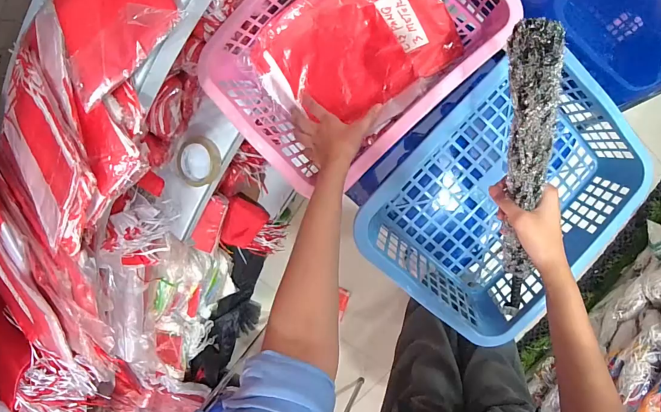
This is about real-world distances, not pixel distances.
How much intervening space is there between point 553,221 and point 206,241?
80.8 centimetres

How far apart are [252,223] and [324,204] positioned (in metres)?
0.678

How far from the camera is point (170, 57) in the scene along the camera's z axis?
1.075 ft

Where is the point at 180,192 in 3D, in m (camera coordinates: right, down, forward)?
(-0.319, -0.027, 0.737)

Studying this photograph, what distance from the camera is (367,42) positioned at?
53.4cm

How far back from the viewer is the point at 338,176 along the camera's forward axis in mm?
454

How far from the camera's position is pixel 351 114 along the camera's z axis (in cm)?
59.0

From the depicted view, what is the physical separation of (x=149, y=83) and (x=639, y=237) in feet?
4.351

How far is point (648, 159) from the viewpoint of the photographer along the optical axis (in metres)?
0.419

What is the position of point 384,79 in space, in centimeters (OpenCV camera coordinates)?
(7.6, -19.4, 54.3)

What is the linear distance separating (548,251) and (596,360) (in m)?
0.136

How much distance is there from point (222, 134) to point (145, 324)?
607 mm

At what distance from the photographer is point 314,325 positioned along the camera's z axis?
1.134 feet

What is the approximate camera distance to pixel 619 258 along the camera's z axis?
929 millimetres

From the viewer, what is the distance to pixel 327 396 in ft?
0.951

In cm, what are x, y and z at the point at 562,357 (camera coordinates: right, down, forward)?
(24.3, 17.0, 32.1)

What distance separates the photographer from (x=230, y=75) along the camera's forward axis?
1.861 ft
